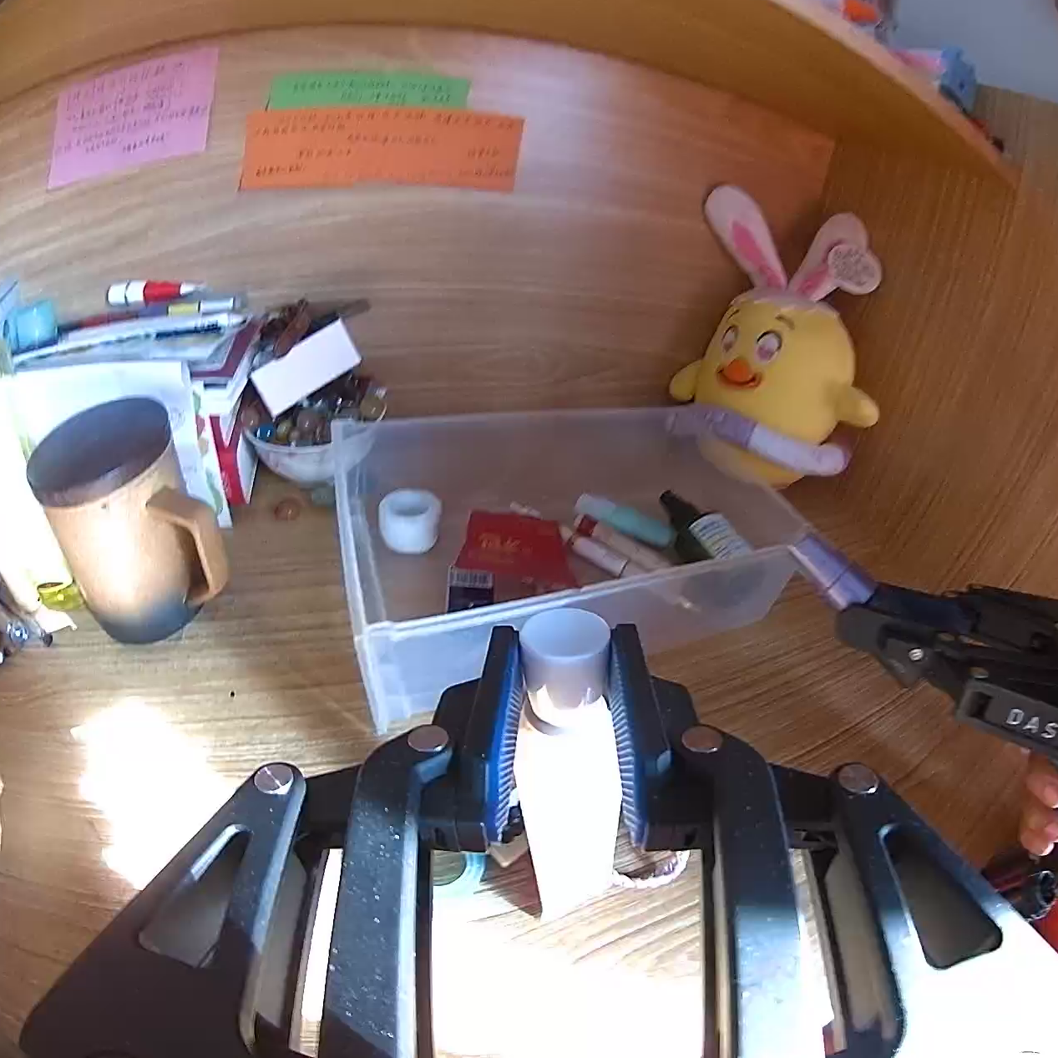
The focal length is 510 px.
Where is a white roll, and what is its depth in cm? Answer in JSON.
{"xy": [409, 520], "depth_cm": 29.8}
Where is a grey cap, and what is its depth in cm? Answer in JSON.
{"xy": [564, 652], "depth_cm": 10.7}
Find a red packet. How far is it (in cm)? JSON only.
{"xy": [514, 544], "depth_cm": 27.5}
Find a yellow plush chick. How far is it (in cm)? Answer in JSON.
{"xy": [777, 389], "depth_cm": 38.0}
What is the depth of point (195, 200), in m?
0.244
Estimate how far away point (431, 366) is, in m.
0.408
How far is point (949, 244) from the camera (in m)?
0.298
